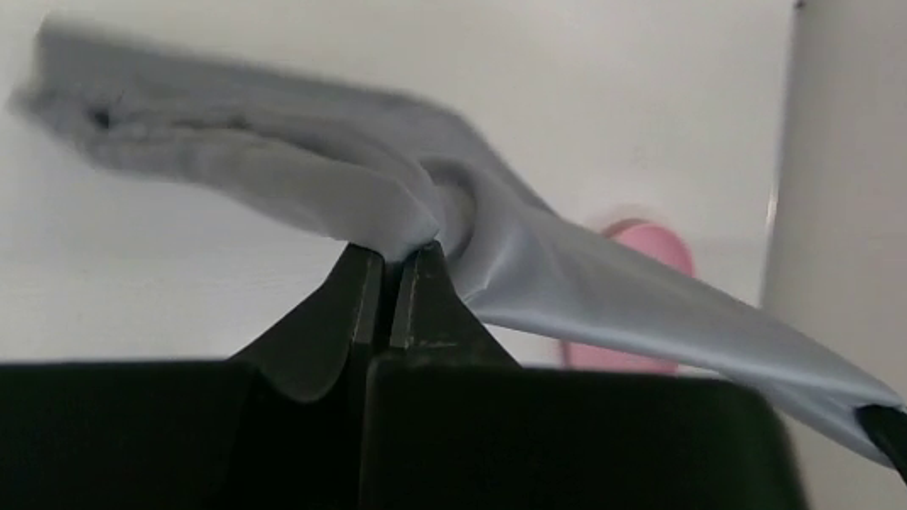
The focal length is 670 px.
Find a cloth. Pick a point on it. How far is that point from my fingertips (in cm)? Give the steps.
Where the fingertips would meet: at (393, 250), depth ≈ 14.9 cm
Cloth: at (568, 278), depth ≈ 29.2 cm
Ahead = object depth - fingertip depth = 29.2 - 14.9 = 14.3 cm
Right of the fingertips ≈ 7.1 cm
Down from the fingertips ≈ 2.9 cm
Distance = √(ahead² + right² + down²) = √(14.3² + 7.1² + 2.9²) = 16.2 cm
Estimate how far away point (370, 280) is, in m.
0.112
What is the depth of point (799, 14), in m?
0.920
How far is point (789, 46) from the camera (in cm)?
85.6
